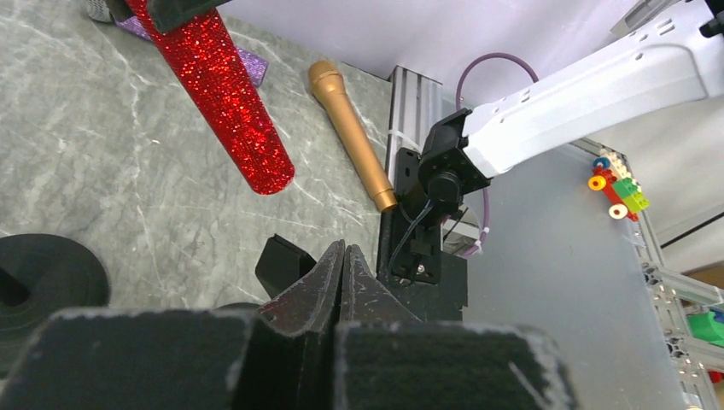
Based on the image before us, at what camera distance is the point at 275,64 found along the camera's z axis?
542mm

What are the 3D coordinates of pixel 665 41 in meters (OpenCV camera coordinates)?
(0.211, -0.115, 0.253)

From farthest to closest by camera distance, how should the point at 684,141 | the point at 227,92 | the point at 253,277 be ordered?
the point at 684,141, the point at 253,277, the point at 227,92

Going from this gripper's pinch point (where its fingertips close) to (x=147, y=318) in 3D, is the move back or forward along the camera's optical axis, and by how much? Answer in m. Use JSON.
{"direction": "back", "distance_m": 0.115}

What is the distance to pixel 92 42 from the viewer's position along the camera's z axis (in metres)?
0.44

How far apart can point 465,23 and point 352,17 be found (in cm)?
18.0

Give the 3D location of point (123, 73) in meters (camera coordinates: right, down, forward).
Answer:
(-0.284, -0.159, 0.436)

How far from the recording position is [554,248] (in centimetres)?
58.2

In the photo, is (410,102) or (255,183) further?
(410,102)

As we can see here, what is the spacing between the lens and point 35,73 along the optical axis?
39.4 centimetres

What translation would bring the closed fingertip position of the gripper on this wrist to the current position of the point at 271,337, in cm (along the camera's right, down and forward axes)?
(-0.4, -0.3, -11.0)

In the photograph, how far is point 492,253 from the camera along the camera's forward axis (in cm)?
52.4

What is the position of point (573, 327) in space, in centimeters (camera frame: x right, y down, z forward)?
(30.1, 17.0, 51.8)

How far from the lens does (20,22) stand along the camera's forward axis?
1.365 ft

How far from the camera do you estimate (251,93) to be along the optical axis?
0.777 feet

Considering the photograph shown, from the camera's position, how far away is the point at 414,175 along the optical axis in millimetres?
528

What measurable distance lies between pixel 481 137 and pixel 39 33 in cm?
50.6

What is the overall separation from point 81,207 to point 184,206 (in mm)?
91

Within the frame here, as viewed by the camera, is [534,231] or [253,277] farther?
[534,231]

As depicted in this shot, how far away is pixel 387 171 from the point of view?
52.9cm

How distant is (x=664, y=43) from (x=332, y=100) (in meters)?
0.36

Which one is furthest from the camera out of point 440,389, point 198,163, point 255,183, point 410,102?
point 410,102

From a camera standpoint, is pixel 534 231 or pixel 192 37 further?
pixel 534 231

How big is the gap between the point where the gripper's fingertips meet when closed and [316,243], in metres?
0.28

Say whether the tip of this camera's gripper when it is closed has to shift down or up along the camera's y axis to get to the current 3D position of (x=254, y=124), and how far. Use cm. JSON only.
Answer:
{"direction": "up", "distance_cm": 7.3}

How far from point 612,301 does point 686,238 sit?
0.99 meters

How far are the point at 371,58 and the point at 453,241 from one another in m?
0.36
